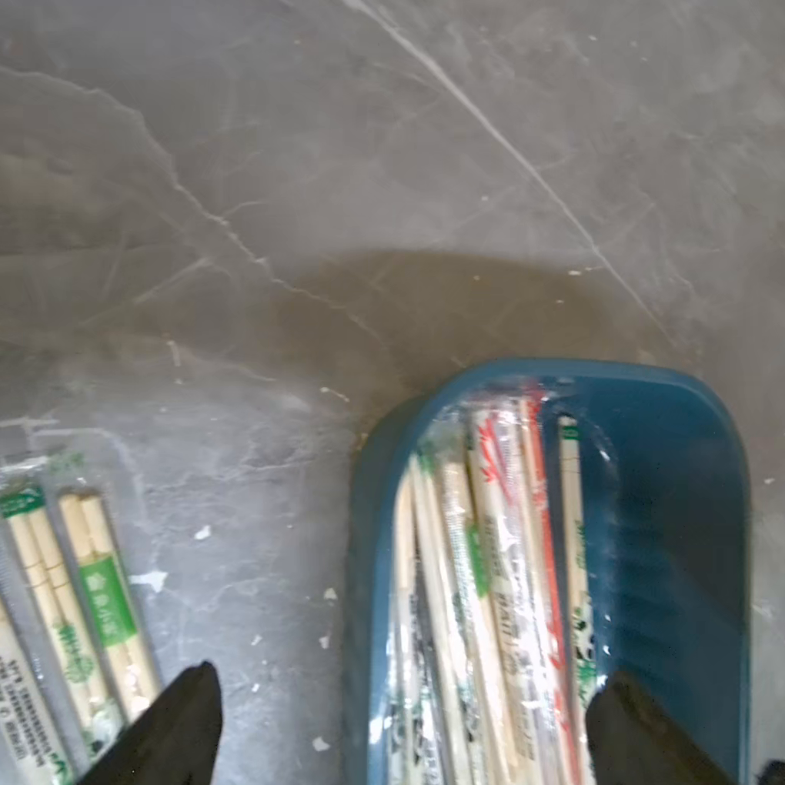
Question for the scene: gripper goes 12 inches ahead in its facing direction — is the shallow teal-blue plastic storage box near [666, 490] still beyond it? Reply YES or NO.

NO

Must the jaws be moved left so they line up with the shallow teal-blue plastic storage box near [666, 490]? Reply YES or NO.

NO

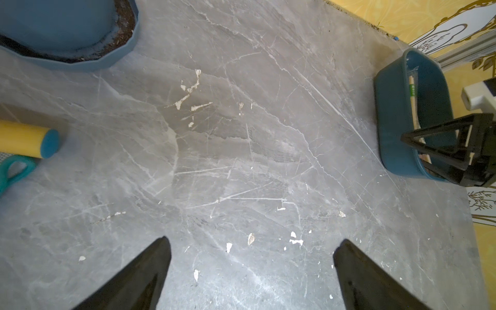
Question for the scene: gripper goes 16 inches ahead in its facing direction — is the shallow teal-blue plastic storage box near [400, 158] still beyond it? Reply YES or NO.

NO

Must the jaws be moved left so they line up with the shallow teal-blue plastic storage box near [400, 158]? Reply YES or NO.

NO

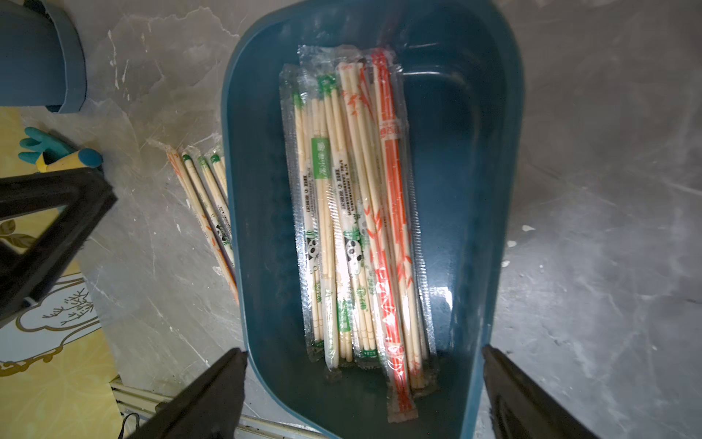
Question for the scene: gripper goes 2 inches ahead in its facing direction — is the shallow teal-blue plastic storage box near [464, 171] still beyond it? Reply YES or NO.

YES

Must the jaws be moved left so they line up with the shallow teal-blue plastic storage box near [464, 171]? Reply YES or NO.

NO

